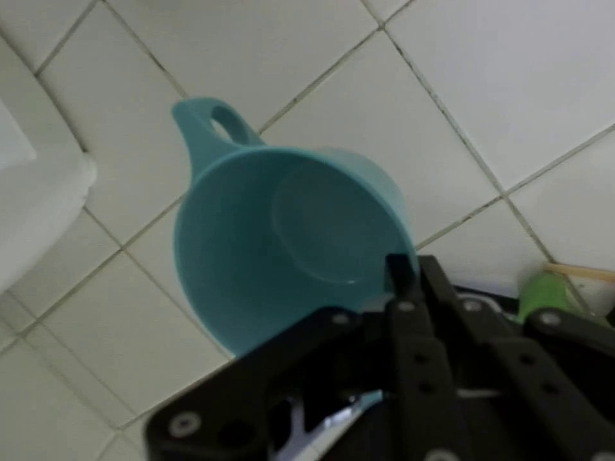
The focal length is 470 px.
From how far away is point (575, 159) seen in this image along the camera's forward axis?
239 mm

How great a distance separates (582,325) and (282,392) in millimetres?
75

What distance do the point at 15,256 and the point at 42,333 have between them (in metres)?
0.15

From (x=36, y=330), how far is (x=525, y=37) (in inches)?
15.48

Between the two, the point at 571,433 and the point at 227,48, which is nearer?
the point at 571,433

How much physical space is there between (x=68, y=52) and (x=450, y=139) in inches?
8.80

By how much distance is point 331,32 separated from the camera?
24.2 centimetres

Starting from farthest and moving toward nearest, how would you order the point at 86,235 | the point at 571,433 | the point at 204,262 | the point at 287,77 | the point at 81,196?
the point at 86,235
the point at 81,196
the point at 287,77
the point at 204,262
the point at 571,433

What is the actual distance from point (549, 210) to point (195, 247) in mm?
189

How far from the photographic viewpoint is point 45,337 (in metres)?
0.38

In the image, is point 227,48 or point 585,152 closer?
point 585,152

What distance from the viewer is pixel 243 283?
0.21 m

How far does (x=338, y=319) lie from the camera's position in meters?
0.12

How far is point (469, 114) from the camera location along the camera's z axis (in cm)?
24.2

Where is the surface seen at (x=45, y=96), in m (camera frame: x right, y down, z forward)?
(-0.155, -0.080, 0.285)

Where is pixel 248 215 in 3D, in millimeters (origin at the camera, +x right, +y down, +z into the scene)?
(-26, -7, 213)

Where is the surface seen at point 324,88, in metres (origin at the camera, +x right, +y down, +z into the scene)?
(0.009, -0.077, 0.254)

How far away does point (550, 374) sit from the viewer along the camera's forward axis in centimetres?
9.0

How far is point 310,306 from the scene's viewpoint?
0.723 feet

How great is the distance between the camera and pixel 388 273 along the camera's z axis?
0.15 m

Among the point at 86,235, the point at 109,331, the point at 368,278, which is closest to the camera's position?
the point at 368,278

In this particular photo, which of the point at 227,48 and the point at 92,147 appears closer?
the point at 227,48

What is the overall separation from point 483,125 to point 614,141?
64mm
